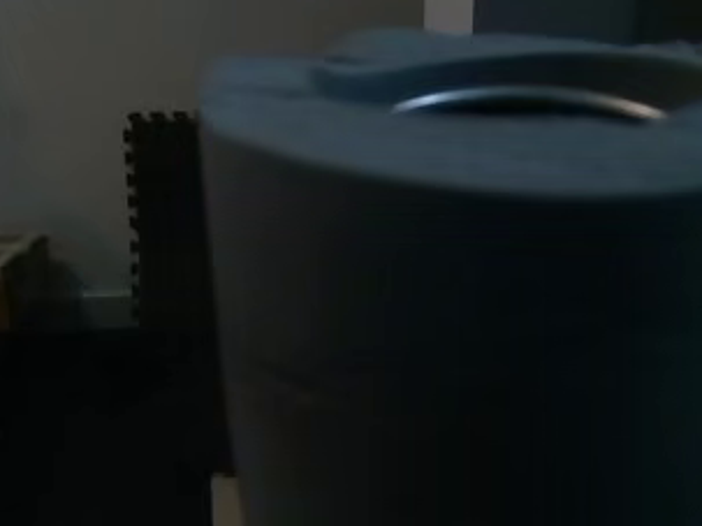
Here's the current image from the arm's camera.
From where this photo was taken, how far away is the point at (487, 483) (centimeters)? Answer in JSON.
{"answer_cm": 7.0}
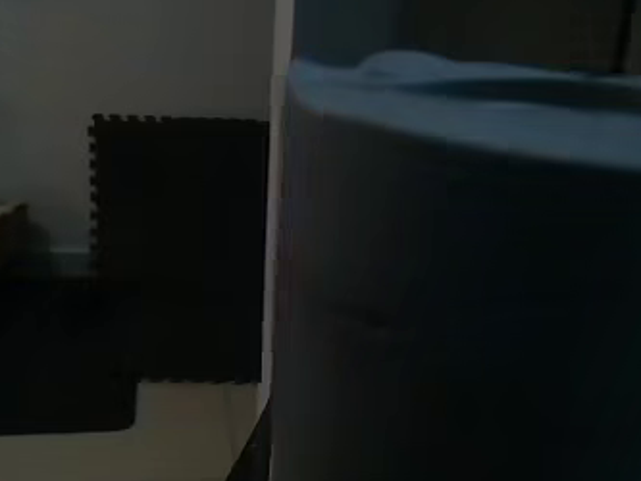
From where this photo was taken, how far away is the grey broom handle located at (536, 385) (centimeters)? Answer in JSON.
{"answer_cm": 7.1}
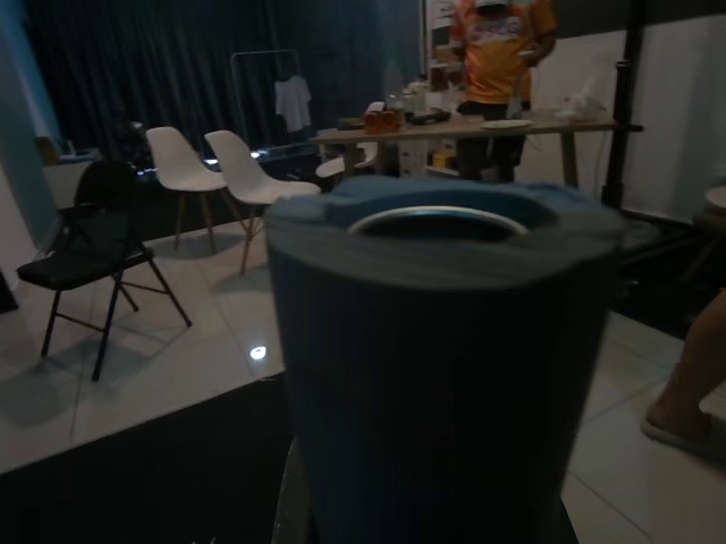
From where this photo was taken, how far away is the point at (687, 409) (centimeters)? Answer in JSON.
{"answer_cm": 108.8}
